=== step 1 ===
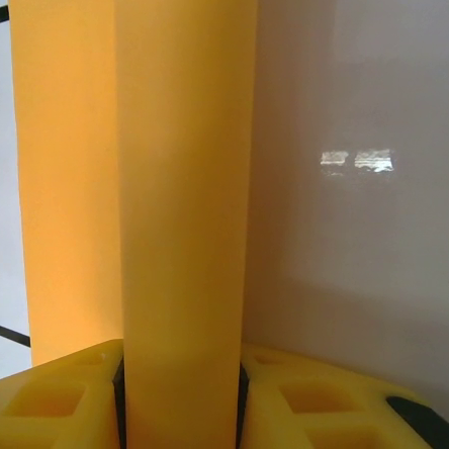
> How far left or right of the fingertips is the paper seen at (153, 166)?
0.5 cm to the left.
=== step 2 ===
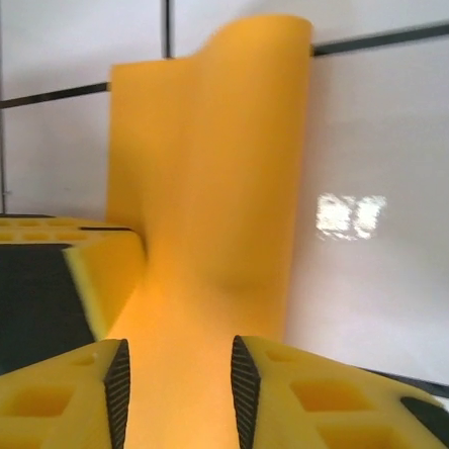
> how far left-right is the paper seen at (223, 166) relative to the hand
1.4 cm to the right.
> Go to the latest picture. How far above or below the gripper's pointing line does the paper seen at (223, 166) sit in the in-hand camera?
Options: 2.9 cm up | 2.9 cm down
2.9 cm up
